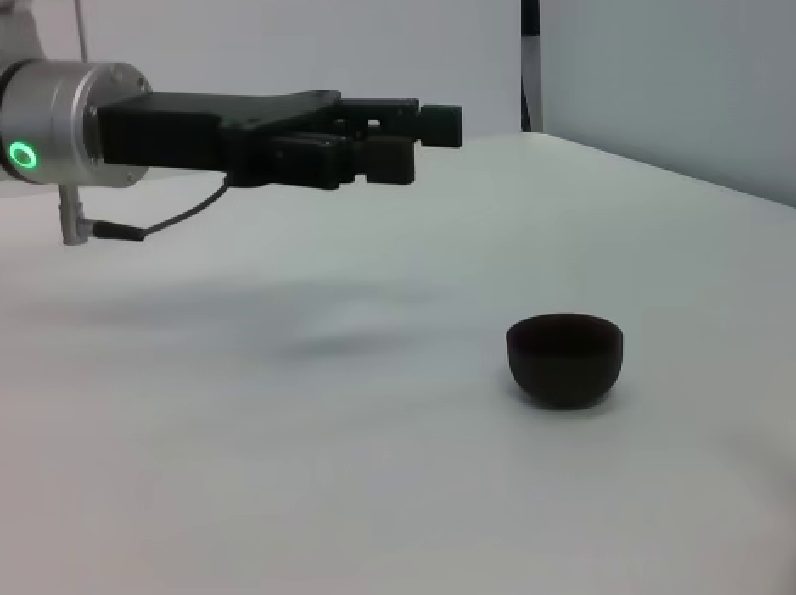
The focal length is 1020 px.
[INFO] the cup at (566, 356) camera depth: 17.0in
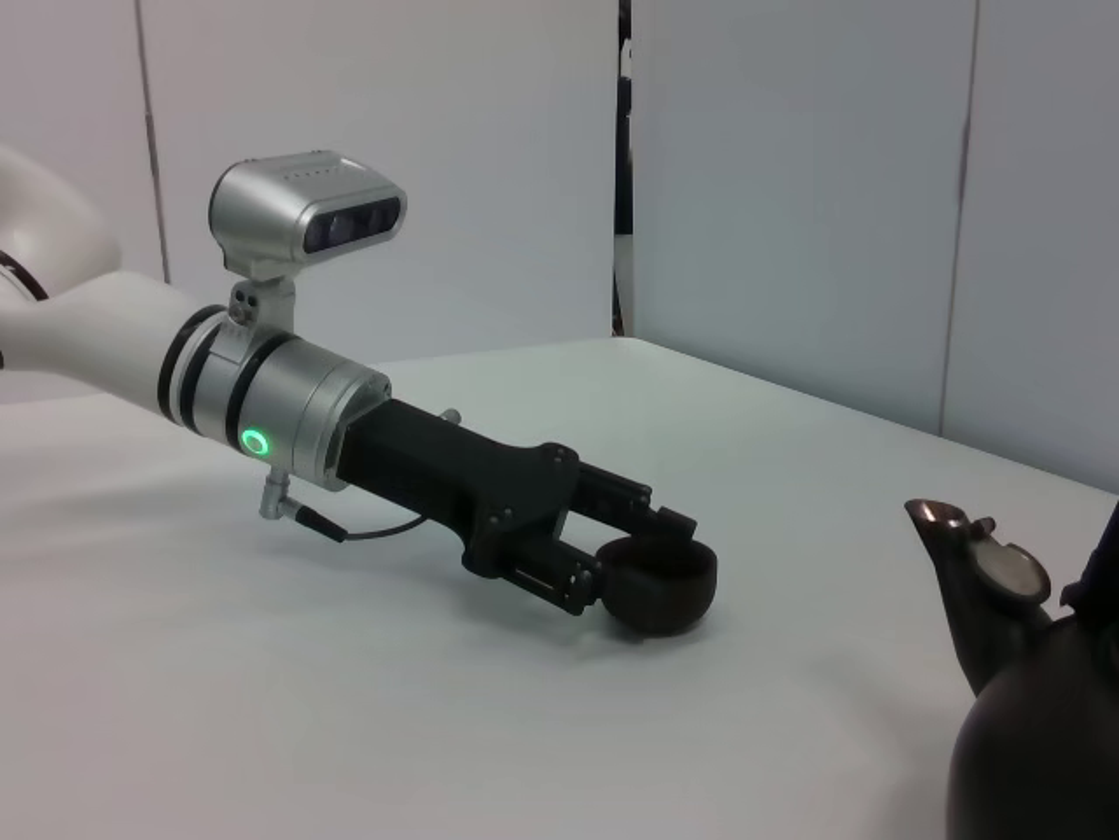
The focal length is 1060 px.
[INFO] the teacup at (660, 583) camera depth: 16.7in
